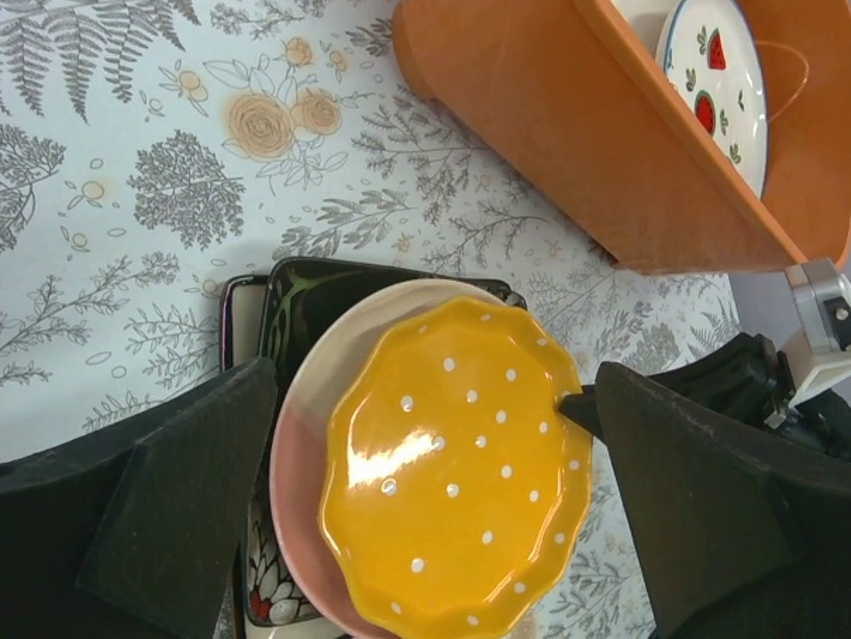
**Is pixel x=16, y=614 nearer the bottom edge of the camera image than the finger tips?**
Yes.

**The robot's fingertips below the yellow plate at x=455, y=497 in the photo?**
No.

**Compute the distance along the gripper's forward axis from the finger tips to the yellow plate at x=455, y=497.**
Estimated 0.039 meters.

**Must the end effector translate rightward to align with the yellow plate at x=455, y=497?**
Yes

